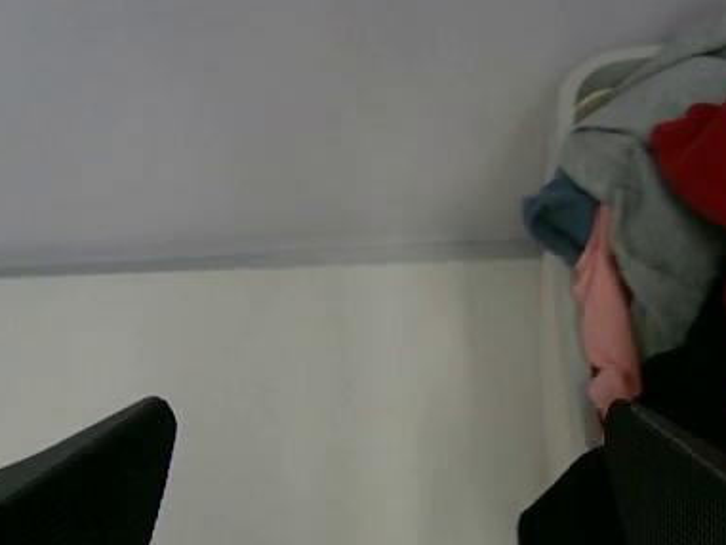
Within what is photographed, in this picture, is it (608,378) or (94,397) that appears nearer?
(608,378)

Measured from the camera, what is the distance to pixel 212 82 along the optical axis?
0.478 m

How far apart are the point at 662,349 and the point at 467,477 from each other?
240mm

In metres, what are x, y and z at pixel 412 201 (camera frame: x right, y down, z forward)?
(0.038, -0.056, 0.581)

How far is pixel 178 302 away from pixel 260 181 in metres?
0.135

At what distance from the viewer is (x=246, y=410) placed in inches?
22.47

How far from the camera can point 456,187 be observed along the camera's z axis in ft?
1.863

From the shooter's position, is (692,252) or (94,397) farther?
(94,397)

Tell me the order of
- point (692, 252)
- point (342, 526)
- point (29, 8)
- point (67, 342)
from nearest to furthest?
point (692, 252)
point (29, 8)
point (342, 526)
point (67, 342)

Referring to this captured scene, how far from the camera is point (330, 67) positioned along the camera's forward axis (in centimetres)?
46.7

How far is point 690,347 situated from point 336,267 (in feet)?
1.191

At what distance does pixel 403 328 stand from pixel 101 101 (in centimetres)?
27.1

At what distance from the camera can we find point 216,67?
467 millimetres

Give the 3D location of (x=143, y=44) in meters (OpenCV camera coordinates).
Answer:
(-0.128, -0.133, 0.453)

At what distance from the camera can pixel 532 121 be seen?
508 millimetres

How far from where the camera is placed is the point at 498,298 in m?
0.605

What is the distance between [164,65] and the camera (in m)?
0.466

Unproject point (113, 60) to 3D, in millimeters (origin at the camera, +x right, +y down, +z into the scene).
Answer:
(-149, -127, 463)

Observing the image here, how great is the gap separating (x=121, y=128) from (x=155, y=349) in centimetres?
18.1

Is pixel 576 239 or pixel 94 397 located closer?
pixel 576 239

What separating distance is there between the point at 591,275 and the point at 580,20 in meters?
0.161

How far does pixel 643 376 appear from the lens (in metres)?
0.325

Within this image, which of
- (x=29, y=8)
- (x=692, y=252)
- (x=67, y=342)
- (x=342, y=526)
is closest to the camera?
(x=692, y=252)
